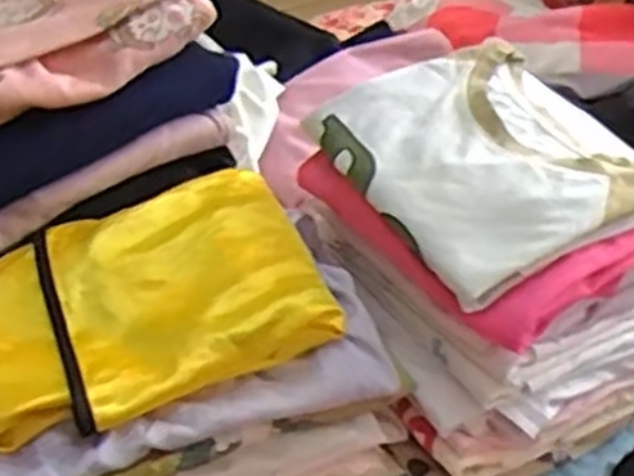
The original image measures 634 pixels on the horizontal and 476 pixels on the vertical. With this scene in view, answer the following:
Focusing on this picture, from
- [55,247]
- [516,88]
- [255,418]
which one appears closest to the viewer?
[255,418]

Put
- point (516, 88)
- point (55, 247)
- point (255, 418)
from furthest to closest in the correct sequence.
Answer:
point (516, 88), point (55, 247), point (255, 418)

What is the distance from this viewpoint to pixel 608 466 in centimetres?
69.9

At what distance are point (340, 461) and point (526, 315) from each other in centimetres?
16.1

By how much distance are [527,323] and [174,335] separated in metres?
0.213

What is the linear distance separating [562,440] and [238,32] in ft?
2.641

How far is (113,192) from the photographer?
748mm

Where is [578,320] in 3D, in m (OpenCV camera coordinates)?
(0.171, 0.054, 0.632)

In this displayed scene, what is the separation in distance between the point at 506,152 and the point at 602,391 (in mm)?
176

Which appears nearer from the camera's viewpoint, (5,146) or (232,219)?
(232,219)

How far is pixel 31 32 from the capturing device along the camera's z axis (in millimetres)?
718

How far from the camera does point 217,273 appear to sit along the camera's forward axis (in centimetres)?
62.0

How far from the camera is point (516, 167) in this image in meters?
0.617

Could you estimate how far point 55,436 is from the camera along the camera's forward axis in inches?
22.40

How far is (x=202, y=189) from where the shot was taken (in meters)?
0.674

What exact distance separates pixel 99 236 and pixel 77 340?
3.02 inches

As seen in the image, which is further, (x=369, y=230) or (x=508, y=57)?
(x=508, y=57)

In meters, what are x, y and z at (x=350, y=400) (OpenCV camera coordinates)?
(0.021, 0.102, 0.608)

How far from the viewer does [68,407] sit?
1.871 feet

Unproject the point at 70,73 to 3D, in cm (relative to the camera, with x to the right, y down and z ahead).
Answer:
(-18.8, -12.5, 73.2)

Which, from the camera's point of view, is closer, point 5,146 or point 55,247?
point 55,247

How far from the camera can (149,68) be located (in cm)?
75.6

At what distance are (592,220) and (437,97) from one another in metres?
0.158
